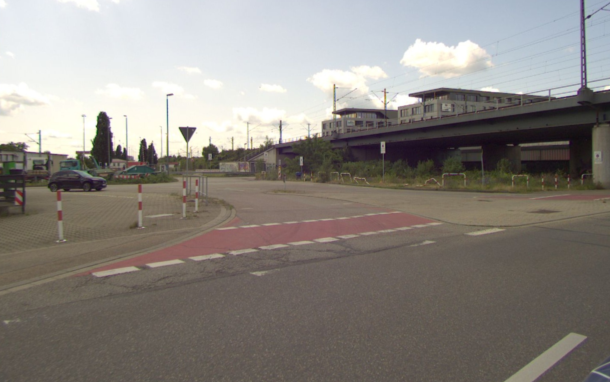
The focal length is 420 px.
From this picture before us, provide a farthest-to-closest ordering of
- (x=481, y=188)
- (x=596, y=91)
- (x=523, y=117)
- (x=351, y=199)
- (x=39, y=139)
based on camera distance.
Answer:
1. (x=39, y=139)
2. (x=523, y=117)
3. (x=596, y=91)
4. (x=481, y=188)
5. (x=351, y=199)

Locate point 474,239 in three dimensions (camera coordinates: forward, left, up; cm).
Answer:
(891, -334, -91)

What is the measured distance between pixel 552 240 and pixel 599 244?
0.76 m

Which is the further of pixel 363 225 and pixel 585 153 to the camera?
pixel 585 153

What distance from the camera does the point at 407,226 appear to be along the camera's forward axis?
10723 millimetres

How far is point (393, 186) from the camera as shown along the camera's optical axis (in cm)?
3335

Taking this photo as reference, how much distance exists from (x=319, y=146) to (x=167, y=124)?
1964cm

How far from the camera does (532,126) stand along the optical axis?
4019 cm

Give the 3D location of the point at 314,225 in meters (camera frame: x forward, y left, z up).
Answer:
(10.75, -0.22, -0.80)

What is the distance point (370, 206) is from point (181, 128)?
31.0 feet

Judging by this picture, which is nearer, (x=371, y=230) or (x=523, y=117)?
(x=371, y=230)

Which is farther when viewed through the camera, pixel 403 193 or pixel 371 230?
pixel 403 193

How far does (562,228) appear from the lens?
433 inches

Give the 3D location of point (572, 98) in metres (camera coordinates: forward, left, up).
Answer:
(34.69, -20.62, 6.95)

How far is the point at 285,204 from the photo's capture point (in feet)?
57.2

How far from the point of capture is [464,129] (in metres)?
48.5

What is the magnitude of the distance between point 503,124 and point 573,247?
38.8 metres

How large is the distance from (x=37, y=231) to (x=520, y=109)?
130ft

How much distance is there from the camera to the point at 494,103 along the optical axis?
4194cm

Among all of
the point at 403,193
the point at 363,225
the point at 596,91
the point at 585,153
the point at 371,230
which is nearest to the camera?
the point at 371,230

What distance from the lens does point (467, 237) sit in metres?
9.22

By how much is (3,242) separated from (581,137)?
63.8 metres

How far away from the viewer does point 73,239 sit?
8573 millimetres
